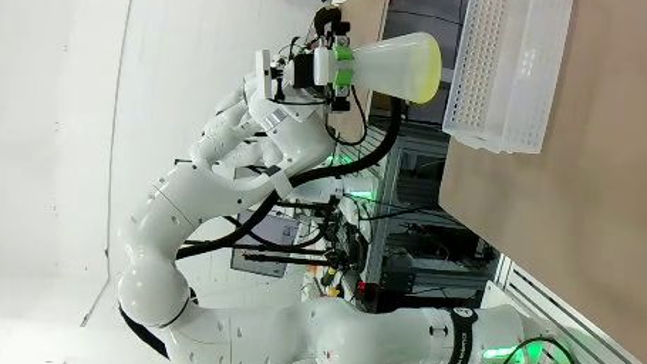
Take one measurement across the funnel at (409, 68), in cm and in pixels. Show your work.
Real span ≈ 12.0 cm
Edges: (353, 68), (440, 68)
Apparent span = 440 - 353 = 87 px
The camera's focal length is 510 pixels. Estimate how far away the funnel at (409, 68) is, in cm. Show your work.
Depth = focal length × real span / apparent span = 510 × 12.0 / 87 = 70.3 cm
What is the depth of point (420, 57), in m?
0.672
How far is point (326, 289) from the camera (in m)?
2.326
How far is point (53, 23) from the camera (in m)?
3.704
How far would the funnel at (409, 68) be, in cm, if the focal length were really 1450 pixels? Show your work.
Depth = focal length × real span / apparent span = 1450 × 12.0 / 87 = 200.0 cm
